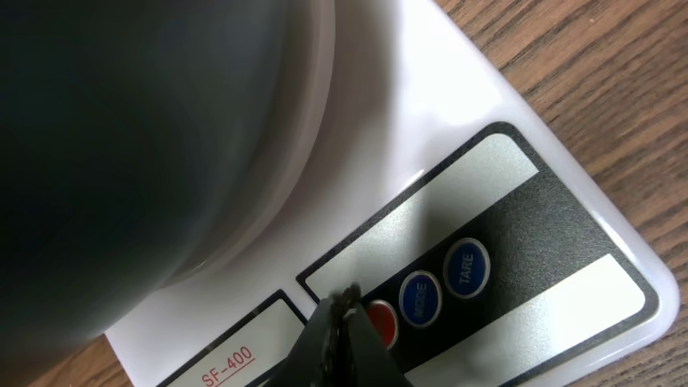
Distance between the point at (472, 23) and the point at (299, 140) please
Report lengths in mm. Just the number.
60
what is distance of the point at (299, 140) to the camera
Report lengths in mm. Just the number.
92
i need the depth for the point at (389, 176)
Report lengths in mm. Just the number.
89
Tell me how far into the scene the point at (310, 189) sits, measured from the camera. Report lengths in mm. Just the number.
94
the depth at the point at (342, 213)? Report lengths in mm. Just the number.
93
What distance is there between the point at (389, 176) and the point at (526, 368)? Report lengths in mm. Just the number.
59
is the camera less than 50 mm away from the point at (472, 23)
no
